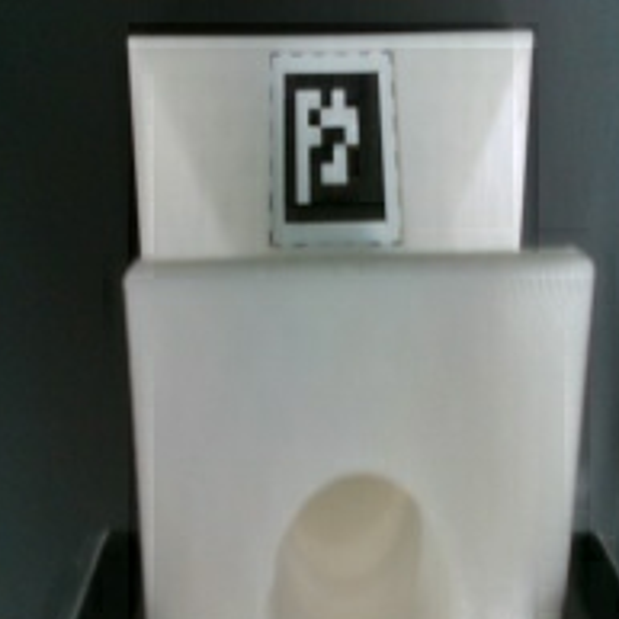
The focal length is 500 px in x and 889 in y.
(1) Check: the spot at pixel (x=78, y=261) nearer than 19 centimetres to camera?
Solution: Yes
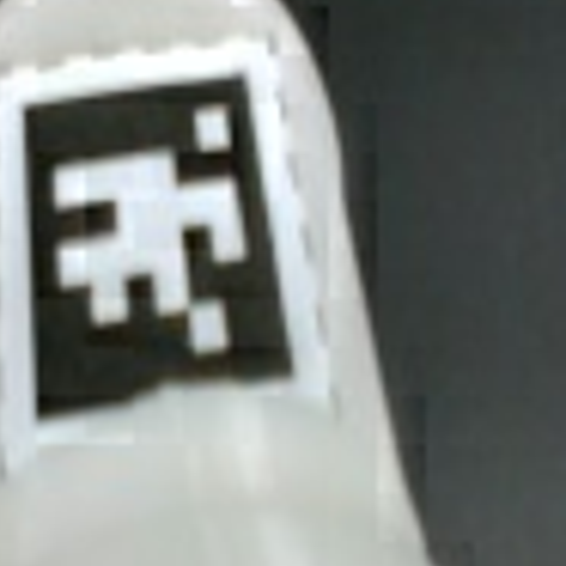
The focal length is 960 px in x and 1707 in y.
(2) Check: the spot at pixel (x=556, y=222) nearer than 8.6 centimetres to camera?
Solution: No
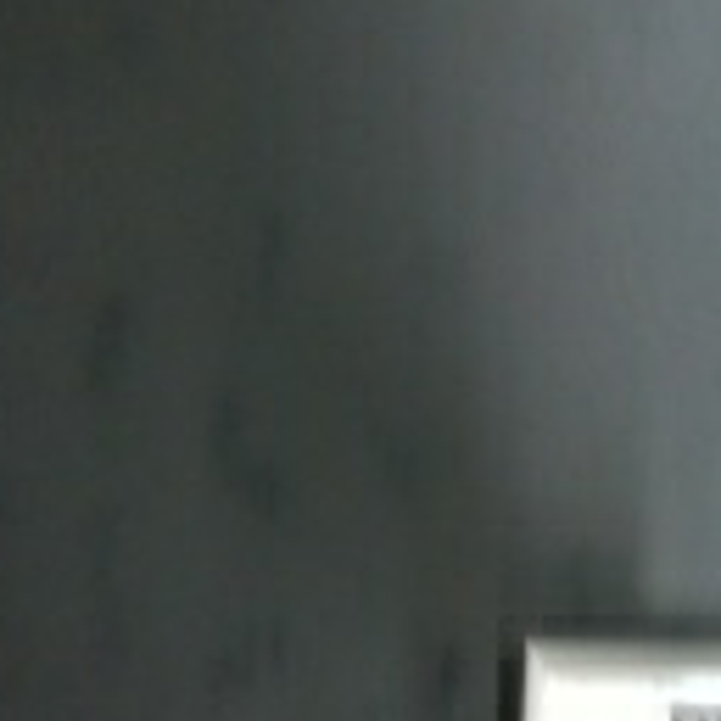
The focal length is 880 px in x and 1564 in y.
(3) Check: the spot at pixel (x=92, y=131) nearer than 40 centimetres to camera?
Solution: Yes
